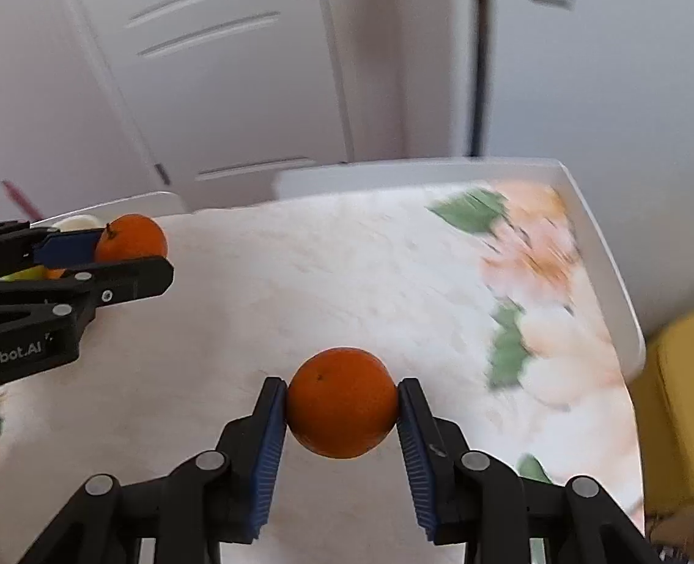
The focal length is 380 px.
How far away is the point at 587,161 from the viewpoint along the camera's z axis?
372mm

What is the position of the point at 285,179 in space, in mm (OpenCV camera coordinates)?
(-55, -94, 330)

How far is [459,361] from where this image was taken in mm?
239

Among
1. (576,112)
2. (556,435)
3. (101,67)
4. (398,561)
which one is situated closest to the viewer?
(398,561)

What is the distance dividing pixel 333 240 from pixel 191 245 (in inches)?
5.51

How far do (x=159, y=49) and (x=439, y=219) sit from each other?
1144 millimetres

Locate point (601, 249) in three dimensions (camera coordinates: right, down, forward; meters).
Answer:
(0.191, -0.026, 0.233)

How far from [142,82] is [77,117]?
10.09 inches

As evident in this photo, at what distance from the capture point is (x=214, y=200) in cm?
148.2

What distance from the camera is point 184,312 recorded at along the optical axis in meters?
0.292

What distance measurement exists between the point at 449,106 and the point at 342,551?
0.405 m

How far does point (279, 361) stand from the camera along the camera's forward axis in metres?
0.256

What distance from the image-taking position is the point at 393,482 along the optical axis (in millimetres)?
197

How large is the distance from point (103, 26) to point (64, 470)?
1.282 metres

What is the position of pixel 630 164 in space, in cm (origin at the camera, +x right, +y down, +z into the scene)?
(36.7, -15.5, 36.5)

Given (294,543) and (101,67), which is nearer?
(294,543)

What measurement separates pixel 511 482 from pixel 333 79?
1201 mm

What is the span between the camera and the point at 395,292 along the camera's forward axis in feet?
0.914

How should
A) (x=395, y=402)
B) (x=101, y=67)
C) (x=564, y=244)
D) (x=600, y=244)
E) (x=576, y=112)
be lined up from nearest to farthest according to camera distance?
(x=395, y=402) → (x=600, y=244) → (x=564, y=244) → (x=576, y=112) → (x=101, y=67)

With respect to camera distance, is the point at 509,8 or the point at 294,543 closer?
the point at 294,543

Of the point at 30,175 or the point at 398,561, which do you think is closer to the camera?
the point at 398,561

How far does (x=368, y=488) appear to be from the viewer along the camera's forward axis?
197 millimetres

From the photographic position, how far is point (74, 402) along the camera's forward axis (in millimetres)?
251
